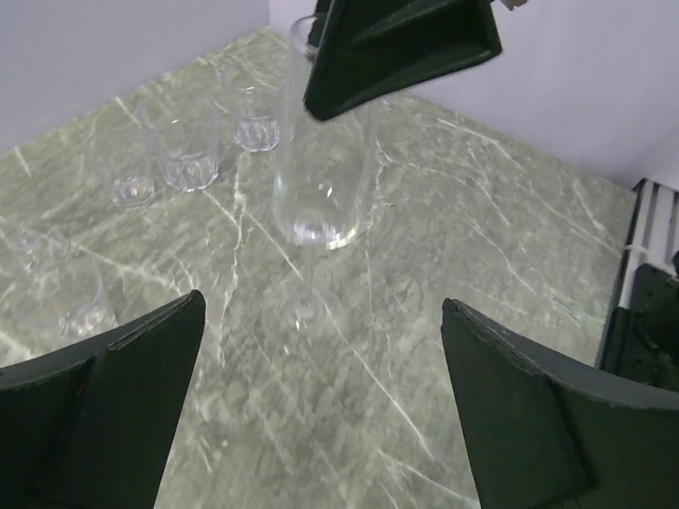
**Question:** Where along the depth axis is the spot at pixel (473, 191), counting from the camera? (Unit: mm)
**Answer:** 562 mm

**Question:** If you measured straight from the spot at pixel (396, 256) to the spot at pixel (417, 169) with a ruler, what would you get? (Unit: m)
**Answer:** 0.162 m

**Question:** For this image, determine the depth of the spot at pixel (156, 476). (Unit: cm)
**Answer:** 11.3 cm

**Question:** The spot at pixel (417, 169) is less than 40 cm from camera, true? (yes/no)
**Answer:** no

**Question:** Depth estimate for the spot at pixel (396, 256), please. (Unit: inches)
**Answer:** 18.8 in

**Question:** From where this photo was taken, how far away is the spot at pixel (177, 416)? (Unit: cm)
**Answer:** 12.8 cm

